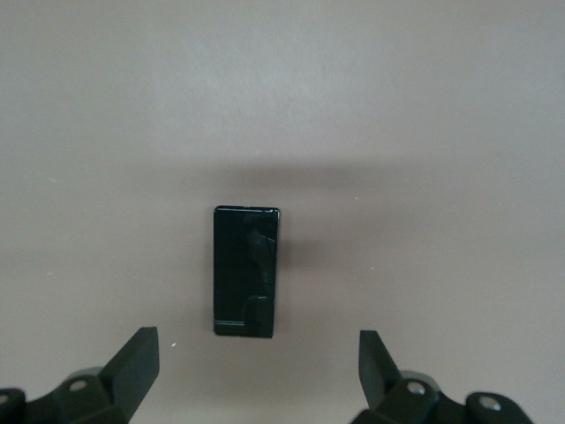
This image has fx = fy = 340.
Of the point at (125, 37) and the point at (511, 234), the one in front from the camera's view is the point at (125, 37).
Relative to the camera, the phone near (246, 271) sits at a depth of 386 millimetres.
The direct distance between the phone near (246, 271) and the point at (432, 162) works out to 236 millimetres.
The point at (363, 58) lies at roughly 342 millimetres from the camera.
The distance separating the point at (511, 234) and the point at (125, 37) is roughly 466 millimetres.
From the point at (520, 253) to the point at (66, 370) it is 571 millimetres.
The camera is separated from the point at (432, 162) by 369 millimetres.
